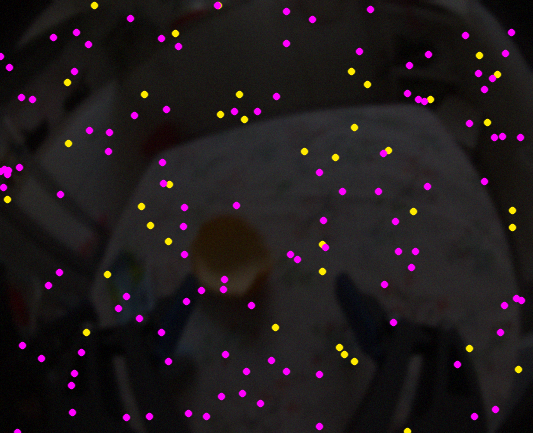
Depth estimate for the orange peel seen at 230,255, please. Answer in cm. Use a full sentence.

The camera sees the orange peel seen at 230,255 at a depth of 15.6 centimetres.

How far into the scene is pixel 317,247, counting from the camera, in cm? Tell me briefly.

Along the camera's viewing axis, pixel 317,247 is 15.8 centimetres out.

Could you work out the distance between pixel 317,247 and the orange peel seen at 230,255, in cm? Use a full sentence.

The direct distance between pixel 317,247 and the orange peel seen at 230,255 works out to 6.8 centimetres.

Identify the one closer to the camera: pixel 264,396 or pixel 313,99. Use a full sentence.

Between pixel 264,396 and pixel 313,99, the one that comes first in depth is pixel 264,396.

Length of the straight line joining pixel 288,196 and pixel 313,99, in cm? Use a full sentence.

Measured point to point, pixel 288,196 and pixel 313,99 are 103.9 centimetres apart.

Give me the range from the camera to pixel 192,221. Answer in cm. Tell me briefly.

Pixel 192,221 sits 22.9 centimetres from the camera.

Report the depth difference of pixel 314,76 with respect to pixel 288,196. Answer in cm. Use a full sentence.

In this image, pixel 314,76 is behind pixel 288,196 by roughly 64.0 centimetres.

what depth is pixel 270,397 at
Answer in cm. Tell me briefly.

Pixel 270,397 sits 10.3 centimetres from the camera.

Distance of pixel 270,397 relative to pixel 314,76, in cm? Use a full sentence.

The real-world distance between pixel 314,76 and pixel 270,397 is approximately 117.0 centimetres.

